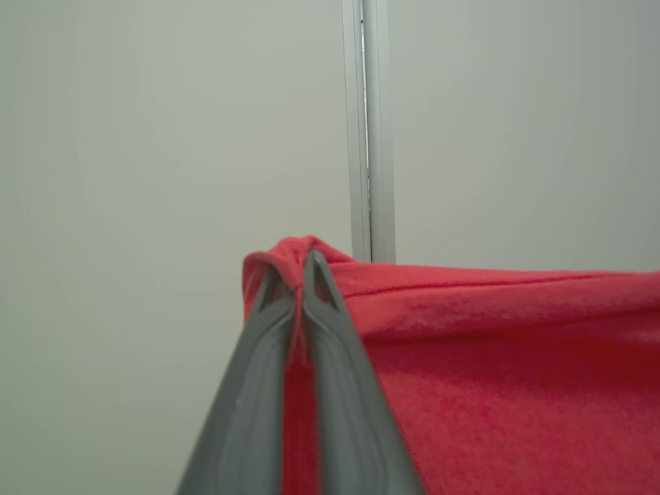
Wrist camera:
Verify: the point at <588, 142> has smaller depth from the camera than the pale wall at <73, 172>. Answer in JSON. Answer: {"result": false}
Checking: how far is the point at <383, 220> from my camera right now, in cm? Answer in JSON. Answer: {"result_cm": 56.9}
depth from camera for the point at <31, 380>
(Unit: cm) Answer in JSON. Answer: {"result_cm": 45.4}
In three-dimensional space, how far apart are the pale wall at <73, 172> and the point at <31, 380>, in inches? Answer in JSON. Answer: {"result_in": 12.4}
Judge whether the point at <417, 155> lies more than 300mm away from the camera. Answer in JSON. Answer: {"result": true}
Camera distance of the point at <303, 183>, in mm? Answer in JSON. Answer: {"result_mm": 536}
